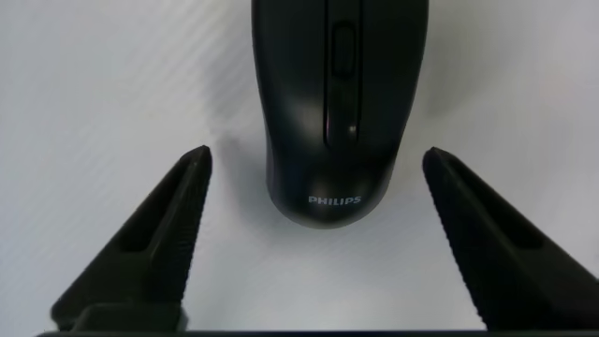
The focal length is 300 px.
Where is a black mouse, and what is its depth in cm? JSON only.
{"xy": [340, 47], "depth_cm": 9.8}
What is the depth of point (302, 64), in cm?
10.0
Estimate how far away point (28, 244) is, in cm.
17.1
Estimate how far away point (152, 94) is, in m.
0.132
